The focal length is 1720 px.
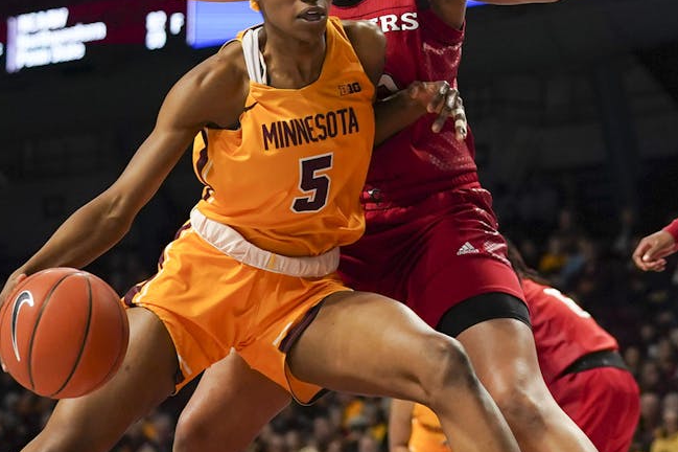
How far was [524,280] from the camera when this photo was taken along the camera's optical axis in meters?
7.09

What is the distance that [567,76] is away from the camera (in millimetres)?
21240

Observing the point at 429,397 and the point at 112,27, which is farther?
the point at 112,27

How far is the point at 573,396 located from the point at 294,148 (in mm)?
3088

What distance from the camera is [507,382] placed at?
4.34 metres

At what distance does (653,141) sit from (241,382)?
643 inches

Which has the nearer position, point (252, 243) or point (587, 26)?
point (252, 243)

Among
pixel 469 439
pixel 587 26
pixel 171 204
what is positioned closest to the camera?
pixel 469 439

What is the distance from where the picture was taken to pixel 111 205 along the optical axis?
4246mm

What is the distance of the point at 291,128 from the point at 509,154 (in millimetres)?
16216

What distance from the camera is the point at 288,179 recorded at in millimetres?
4366

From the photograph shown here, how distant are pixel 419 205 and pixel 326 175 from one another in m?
0.37

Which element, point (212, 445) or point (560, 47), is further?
point (560, 47)

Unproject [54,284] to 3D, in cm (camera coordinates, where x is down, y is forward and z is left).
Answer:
(14, 412, 68)

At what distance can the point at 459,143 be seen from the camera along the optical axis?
4.73 metres

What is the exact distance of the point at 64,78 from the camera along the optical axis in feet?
61.9

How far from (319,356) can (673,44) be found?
14.7m

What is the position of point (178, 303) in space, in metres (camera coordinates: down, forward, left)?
(0.20, 4.44, 0.42)

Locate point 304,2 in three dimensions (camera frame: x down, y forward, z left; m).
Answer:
(-0.56, 4.31, 0.09)

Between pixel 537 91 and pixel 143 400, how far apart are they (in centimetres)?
1732

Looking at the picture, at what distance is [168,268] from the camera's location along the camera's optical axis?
4503mm

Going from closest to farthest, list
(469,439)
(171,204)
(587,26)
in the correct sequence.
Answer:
(469,439) < (587,26) < (171,204)

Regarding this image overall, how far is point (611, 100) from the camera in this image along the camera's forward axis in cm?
1853
